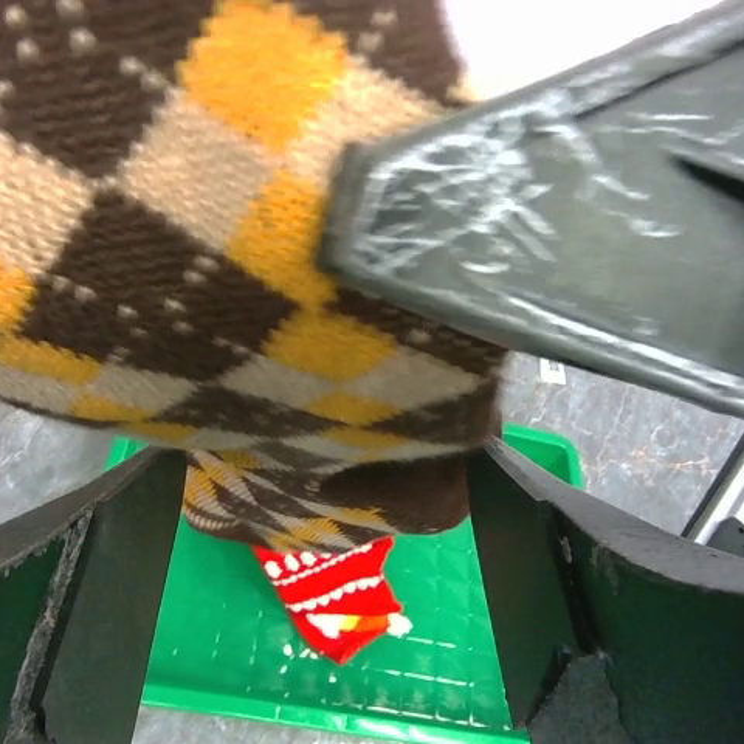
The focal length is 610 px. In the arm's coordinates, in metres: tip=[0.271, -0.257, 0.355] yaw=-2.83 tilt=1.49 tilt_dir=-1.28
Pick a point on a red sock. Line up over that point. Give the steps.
Red sock: at (338, 597)
Spot straight below the gripper: (224, 673)
Offset right in the image ≈ 0.075 m
Offset up in the image ≈ 0.048 m
Image right, in the arm's axes = (cos(yaw), sin(yaw)) = (cos(-2.83), sin(-2.83)) = (-0.952, -0.307)
Image up, in the arm's axes = (-sin(yaw), cos(yaw)) = (0.307, -0.952)
Move = offset right · image right + offset up · image up = 0.075 · (-0.952, -0.307) + 0.048 · (0.307, -0.952) = (-0.057, -0.069) m
New position = tip + move = (0.271, -0.257) + (-0.057, -0.069) = (0.214, -0.326) m
Length of the move = √((-0.057)² + (-0.069)²) = 0.089 m
Lined up already (within 0.02 m)? 0.089 ≥ 0.02, so no
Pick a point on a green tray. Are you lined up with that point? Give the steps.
Green tray: at (227, 657)
Spot straight below the gripper: (224, 673)
Offset right in the image ≈ 0.001 m
Offset up in the image ≈ 0.010 m
Image right, in the arm's axes = (cos(yaw), sin(yaw)) = (cos(-2.83), sin(-2.83)) = (-0.952, -0.307)
Image up, in the arm's axes = (-sin(yaw), cos(yaw)) = (0.307, -0.952)
Move = offset right · image right + offset up · image up = 0.001 · (-0.952, -0.307) + 0.010 · (0.307, -0.952) = (0.002, -0.010) m
New position = tip + move = (0.271, -0.257) + (0.002, -0.010) = (0.273, -0.267) m
Length of the move = √(0.002² + (-0.010)²) = 0.010 m
Lined up (within 0.02 m)? 0.010 < 0.02, so yes
